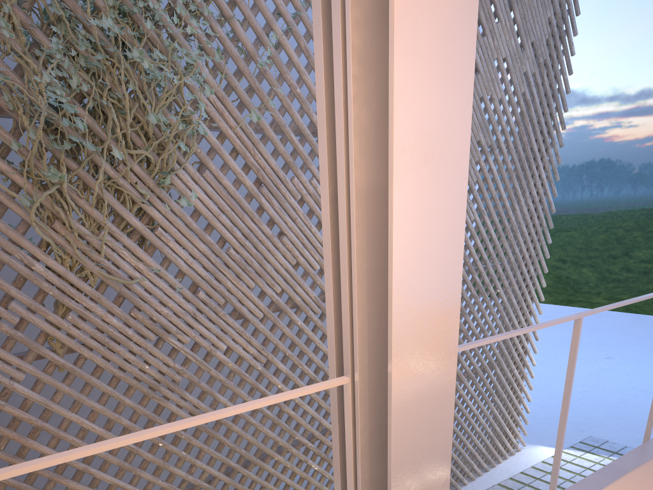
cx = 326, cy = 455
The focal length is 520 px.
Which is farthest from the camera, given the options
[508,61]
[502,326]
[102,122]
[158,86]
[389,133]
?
[502,326]

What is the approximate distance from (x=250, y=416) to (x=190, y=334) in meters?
0.53

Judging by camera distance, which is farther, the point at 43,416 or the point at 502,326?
the point at 502,326

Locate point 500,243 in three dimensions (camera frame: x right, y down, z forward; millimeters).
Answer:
(1269, -1552, 3831)

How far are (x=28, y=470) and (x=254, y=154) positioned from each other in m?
2.08

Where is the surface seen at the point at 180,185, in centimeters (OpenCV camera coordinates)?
(-57, -106, 205)

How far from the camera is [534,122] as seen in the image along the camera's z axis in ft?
11.8

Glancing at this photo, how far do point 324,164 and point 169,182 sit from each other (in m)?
1.50

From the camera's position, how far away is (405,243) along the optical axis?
0.73 m

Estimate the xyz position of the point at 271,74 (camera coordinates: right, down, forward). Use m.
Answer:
(-0.23, -1.59, 2.18)

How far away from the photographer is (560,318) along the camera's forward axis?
48.1 inches

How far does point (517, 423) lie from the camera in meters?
4.78

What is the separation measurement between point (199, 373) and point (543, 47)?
3222 mm

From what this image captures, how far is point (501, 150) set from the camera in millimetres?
3451

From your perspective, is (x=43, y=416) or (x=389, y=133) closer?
(x=389, y=133)

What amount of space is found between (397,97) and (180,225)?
1.67 meters

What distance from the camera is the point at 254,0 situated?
6.79 feet

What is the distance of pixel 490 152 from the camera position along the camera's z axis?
11.4ft

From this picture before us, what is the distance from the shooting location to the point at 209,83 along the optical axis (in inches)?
79.7

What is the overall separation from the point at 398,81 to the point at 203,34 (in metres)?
1.81

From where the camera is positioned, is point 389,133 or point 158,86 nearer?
point 389,133

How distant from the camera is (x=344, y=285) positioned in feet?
2.67

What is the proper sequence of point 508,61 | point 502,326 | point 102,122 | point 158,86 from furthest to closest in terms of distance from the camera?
point 502,326 > point 508,61 > point 158,86 > point 102,122
